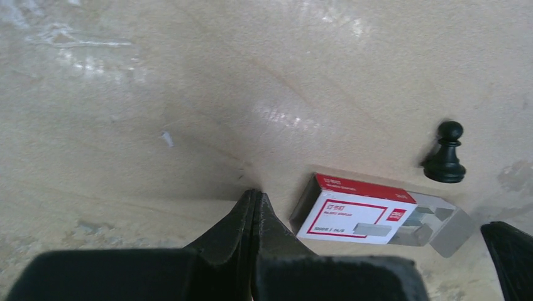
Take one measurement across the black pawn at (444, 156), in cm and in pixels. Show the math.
Real size ≈ 3.3 cm
Opposite edges: (444, 122), (444, 182)
Apparent size = 182 - 122 = 60 px
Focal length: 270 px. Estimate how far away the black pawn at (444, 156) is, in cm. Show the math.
Depth = focal length · real size / apparent size = 270 · 3.3 / 60 = 14.8 cm
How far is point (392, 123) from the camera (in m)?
0.143
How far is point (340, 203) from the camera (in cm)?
14.6
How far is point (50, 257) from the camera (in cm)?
3.4
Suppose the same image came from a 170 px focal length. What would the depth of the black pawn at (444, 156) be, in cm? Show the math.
Depth = focal length · real size / apparent size = 170 · 3.3 / 60 = 9.3 cm
